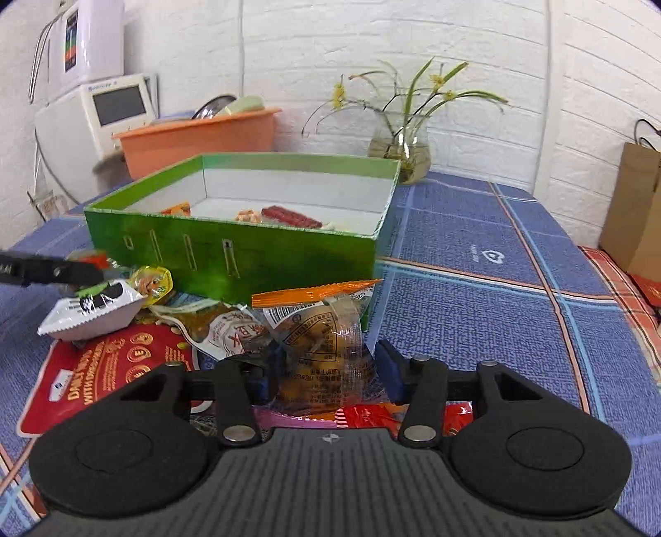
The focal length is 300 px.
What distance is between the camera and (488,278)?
25.7cm

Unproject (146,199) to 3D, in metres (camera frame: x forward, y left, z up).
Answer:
(0.307, 0.219, 0.082)

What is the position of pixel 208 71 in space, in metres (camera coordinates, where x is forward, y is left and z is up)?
(0.607, 0.310, 0.493)

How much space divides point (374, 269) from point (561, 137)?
0.583 meters

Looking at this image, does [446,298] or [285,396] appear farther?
[446,298]

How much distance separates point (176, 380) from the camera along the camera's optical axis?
0.246 ft

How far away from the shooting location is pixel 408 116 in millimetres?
438

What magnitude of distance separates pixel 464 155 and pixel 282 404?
0.595m

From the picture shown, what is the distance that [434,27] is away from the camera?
0.435m

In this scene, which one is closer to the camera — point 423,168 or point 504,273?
point 504,273

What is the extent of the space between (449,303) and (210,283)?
0.182 meters

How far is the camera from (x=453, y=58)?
1.503 ft

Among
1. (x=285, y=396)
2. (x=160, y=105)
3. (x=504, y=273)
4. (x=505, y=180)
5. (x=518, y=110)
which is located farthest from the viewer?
(x=160, y=105)

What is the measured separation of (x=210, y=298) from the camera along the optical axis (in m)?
0.225

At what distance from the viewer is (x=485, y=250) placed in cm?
30.2

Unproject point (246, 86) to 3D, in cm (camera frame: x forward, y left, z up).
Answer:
(60.8, 20.0, 42.6)

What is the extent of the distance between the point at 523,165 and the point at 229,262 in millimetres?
599

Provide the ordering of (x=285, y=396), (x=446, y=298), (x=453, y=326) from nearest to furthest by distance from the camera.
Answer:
1. (x=285, y=396)
2. (x=453, y=326)
3. (x=446, y=298)

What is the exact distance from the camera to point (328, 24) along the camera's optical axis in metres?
0.488

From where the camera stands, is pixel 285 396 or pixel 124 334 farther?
pixel 124 334

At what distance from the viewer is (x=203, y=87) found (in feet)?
2.072

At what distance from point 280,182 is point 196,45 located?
56.8 centimetres

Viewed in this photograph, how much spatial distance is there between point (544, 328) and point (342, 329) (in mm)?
178
